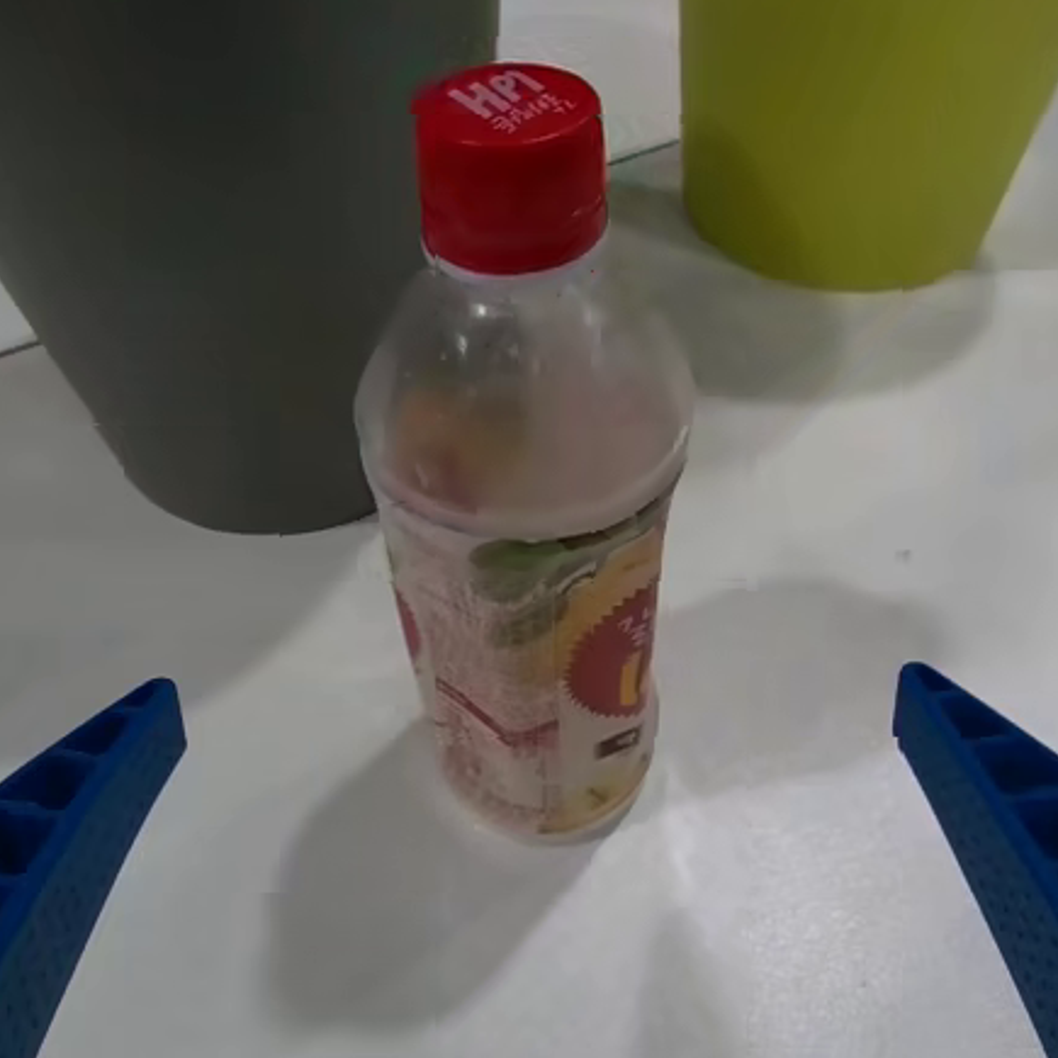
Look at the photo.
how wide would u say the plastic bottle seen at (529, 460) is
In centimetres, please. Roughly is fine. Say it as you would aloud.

Six centimetres

